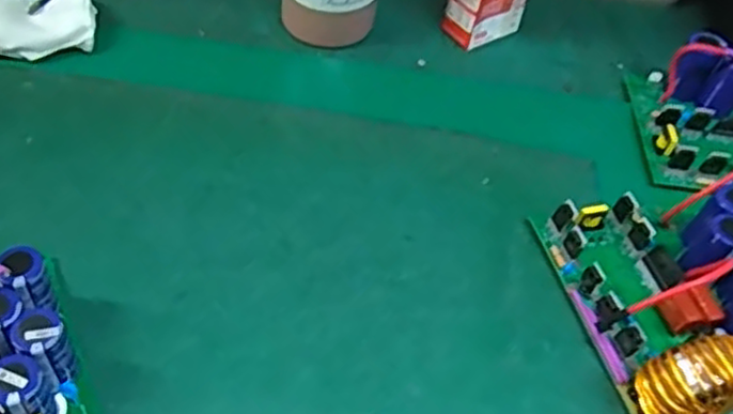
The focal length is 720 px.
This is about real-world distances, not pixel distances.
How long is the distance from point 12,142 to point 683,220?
1.703 ft

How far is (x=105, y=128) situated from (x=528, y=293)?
35.0 cm

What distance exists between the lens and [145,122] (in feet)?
1.882

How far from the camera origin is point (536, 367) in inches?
19.01

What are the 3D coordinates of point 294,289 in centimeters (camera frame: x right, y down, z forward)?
(-5.1, 5.8, 49.6)

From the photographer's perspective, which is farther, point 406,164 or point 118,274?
point 406,164

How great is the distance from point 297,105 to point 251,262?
17.6cm

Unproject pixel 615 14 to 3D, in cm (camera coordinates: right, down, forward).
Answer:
(24.6, -19.1, 76.4)

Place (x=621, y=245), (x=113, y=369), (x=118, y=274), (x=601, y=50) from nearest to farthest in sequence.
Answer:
(x=113, y=369) → (x=118, y=274) → (x=621, y=245) → (x=601, y=50)

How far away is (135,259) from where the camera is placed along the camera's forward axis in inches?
19.68

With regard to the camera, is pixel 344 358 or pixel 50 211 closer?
pixel 344 358

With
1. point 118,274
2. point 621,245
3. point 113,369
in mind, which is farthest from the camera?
point 621,245

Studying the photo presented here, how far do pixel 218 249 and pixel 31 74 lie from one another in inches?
9.62

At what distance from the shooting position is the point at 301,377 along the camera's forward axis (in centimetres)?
45.2

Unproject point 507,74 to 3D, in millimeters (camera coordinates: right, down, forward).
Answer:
(126, -121, 689)

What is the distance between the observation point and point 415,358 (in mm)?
475

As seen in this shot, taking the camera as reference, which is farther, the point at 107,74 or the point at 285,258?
the point at 107,74

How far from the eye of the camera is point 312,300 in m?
0.491

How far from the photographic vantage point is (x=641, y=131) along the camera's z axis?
2.083ft

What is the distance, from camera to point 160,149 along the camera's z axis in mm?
561

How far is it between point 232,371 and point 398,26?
391mm

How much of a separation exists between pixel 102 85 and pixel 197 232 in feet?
0.581

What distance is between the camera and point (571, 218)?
0.538 meters
